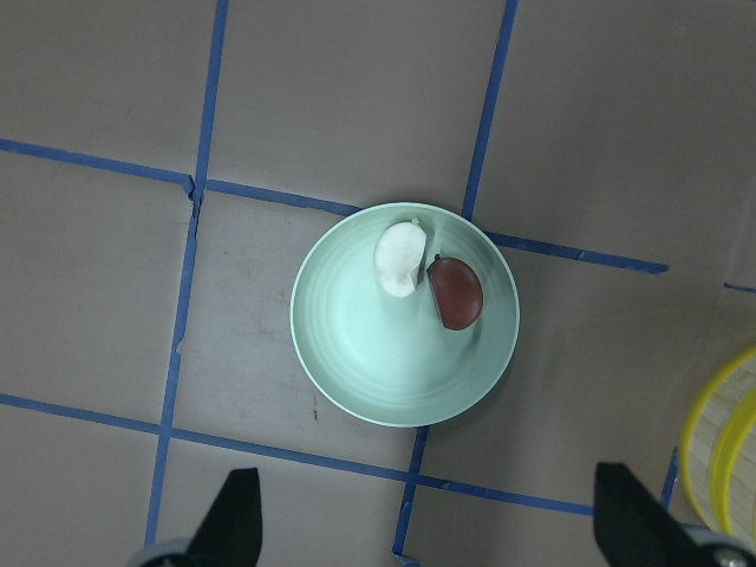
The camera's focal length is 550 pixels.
How far is the white bun located at (401, 259) from the end of the gripper fingers? Roughly is fine. Don't use digits.
three hundred eight millimetres
how far left or right do the fingers have to go to be in line with the brown bun located at (457, 294)
Roughly is fine. Don't use digits.
forty-nine millimetres to the right
Tell me how much farther the gripper must advance to line up with the brown bun located at (457, 294). Roughly is fine. Don't use digits.
three hundred three millimetres
